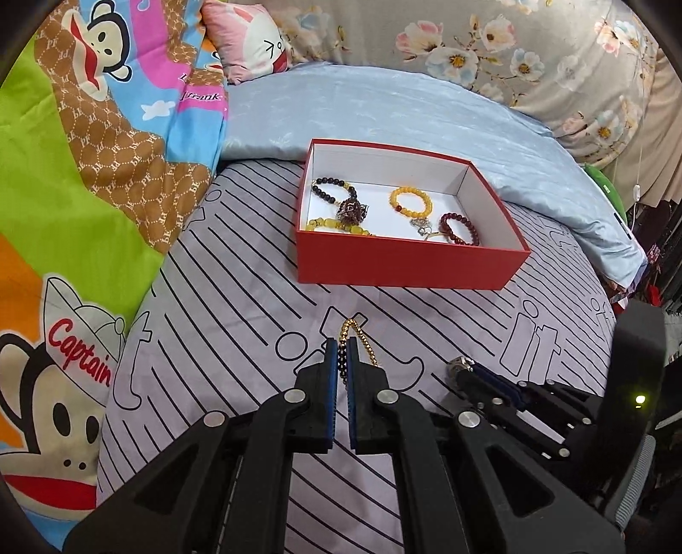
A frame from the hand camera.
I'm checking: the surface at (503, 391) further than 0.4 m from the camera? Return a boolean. False
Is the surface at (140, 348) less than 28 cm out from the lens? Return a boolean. True
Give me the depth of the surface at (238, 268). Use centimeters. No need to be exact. 24 cm
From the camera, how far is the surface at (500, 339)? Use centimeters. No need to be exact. 22 cm
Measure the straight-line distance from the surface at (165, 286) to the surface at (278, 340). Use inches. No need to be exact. 5 in
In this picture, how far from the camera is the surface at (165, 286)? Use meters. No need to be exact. 0.22 m
